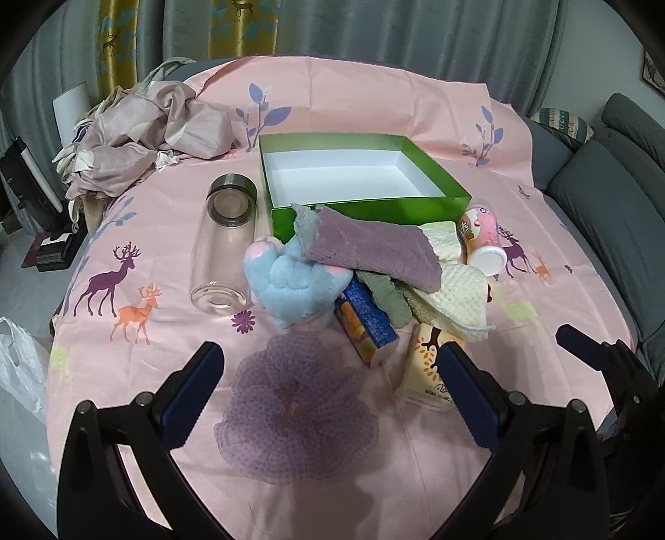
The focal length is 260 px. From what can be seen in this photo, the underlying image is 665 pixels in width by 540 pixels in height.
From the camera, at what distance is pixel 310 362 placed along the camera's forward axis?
0.604ft

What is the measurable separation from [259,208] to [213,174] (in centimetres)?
13.8

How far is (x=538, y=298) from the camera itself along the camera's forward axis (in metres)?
0.297

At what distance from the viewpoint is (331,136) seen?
1.261 feet

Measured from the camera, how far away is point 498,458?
0.041 m

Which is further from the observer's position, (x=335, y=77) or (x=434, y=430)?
(x=335, y=77)

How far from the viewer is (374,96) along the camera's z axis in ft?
1.554

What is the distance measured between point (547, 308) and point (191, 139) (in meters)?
0.676

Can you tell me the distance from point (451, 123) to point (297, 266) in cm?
59.7

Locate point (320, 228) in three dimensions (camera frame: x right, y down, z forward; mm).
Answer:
(-10, -31, 181)

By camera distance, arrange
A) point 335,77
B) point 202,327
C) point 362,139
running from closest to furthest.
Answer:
point 202,327 → point 362,139 → point 335,77

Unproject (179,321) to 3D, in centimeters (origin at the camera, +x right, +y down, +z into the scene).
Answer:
(-15.4, 4.9, 21.9)

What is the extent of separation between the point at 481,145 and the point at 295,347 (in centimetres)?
68.1

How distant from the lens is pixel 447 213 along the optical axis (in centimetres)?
32.0

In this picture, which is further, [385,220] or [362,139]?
[362,139]

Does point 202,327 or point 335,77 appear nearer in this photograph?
point 202,327

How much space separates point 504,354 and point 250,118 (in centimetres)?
60.5

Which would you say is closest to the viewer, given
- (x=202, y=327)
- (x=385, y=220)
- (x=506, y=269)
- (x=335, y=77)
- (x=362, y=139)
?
(x=202, y=327)

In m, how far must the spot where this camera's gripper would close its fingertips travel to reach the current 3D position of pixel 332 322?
0.116

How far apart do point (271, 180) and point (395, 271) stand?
284mm

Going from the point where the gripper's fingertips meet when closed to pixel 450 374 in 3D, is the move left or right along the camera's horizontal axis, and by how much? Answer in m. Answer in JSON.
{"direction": "right", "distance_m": 0.050}

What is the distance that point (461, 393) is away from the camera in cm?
8.1

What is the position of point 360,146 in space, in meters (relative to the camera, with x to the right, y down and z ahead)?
(0.047, -0.222, 0.414)

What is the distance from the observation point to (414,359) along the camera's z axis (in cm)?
20.3

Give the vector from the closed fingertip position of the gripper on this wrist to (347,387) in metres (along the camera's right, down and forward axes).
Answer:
(0.010, 0.049, 0.041)

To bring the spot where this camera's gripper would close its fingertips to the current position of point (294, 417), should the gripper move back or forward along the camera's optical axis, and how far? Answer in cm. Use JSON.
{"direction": "forward", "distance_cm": 3.2}

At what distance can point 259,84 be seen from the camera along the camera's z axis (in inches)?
16.37
